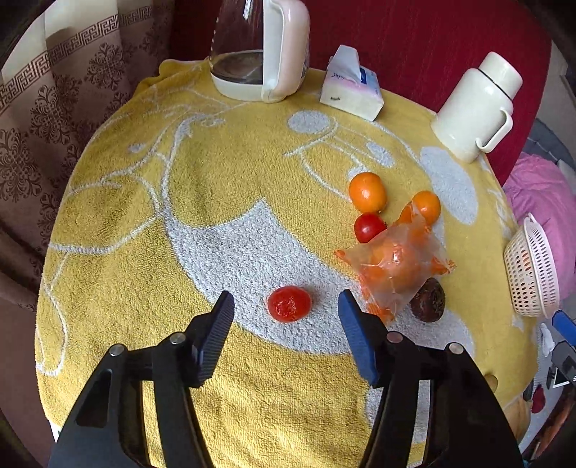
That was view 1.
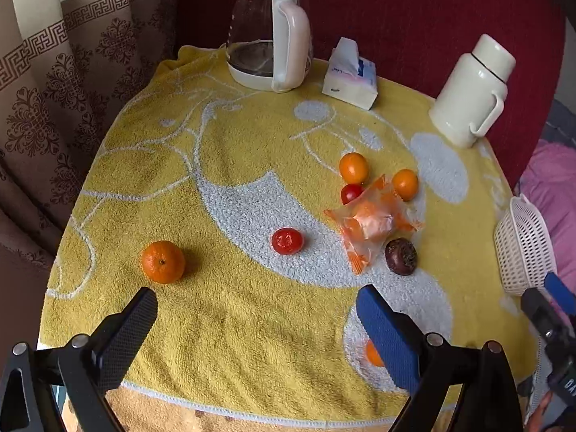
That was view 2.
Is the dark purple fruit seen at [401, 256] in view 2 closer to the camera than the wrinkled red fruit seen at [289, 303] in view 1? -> No.
